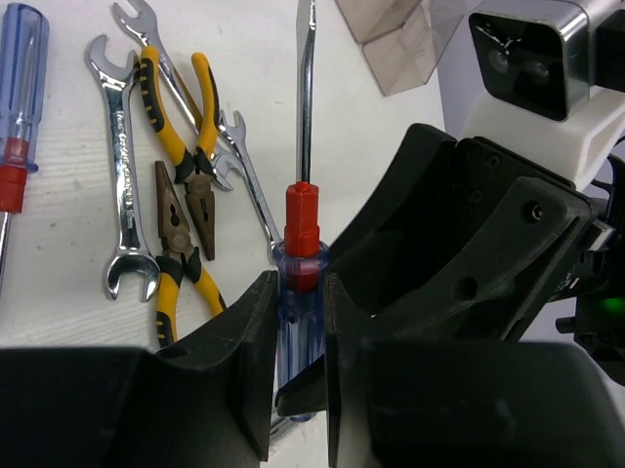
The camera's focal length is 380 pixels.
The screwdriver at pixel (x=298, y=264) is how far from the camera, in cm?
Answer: 13.1 cm
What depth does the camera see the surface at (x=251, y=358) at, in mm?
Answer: 74 mm
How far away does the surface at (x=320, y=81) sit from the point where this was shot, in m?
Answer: 0.428 m
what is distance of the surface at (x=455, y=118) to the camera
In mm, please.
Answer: 691 mm
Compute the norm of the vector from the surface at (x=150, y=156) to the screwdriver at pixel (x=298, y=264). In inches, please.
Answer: 7.9 in
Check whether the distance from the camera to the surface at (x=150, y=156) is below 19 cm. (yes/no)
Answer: no
